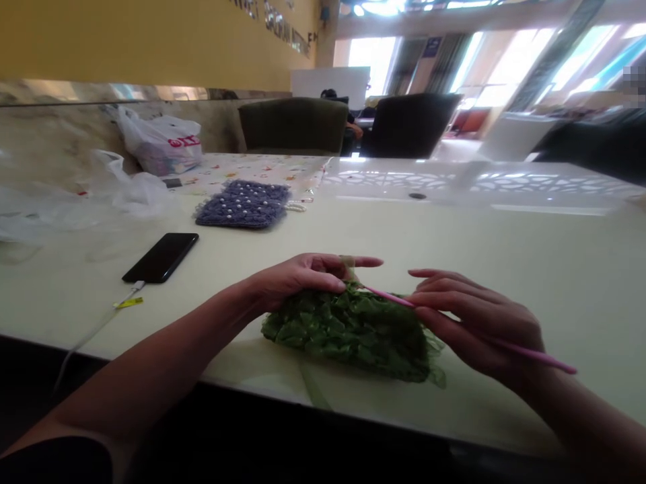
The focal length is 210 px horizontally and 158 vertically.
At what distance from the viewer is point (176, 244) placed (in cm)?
40.9

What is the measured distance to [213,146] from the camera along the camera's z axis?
4.404 ft

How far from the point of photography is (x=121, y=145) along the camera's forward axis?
2.376 feet

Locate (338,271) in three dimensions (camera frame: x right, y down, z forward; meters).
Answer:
(0.017, 0.047, 0.255)

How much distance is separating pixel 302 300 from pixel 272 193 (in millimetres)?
508

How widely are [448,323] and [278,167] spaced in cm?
98.2

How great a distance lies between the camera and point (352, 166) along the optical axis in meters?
5.830

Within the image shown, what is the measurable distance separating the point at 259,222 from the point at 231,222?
0.072 meters

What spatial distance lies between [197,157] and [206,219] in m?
0.663

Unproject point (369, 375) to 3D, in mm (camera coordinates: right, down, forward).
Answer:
(44, 172, 207)

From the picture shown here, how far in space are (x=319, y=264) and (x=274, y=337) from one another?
0.368 ft

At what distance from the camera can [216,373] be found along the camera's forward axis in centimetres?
22.5

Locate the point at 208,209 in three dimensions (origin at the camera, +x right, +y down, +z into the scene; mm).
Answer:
(-296, -112, 511)

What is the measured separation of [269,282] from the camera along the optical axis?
19.9 centimetres

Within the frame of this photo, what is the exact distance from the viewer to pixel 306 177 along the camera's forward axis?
2.754ft

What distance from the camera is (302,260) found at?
0.229 metres

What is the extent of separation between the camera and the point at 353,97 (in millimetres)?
2777

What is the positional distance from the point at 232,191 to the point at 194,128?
59.9 centimetres
